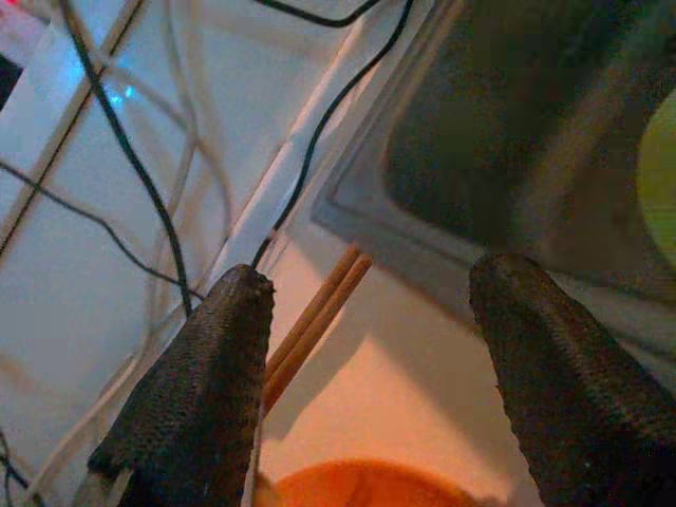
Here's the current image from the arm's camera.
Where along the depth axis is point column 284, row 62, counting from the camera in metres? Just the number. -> 0.379
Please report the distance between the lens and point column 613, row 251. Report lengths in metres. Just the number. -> 0.309
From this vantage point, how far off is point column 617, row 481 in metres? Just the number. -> 0.057
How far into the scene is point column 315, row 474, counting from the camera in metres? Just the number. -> 0.197
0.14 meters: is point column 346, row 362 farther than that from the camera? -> yes
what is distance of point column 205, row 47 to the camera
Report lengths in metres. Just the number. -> 0.348
